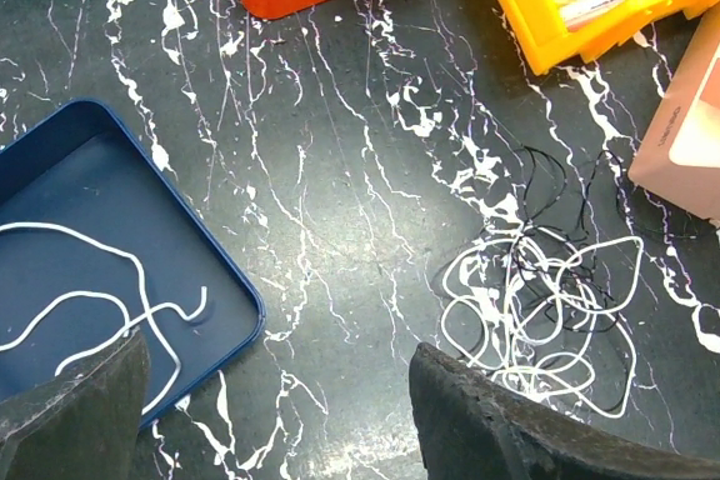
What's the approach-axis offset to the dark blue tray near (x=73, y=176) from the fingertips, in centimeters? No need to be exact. 21
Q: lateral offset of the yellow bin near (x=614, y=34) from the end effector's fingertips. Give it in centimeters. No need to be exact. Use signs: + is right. 22
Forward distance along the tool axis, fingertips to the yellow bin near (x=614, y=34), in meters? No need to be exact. 0.27
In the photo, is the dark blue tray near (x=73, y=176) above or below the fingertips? above
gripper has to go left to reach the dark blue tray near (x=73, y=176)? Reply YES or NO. YES
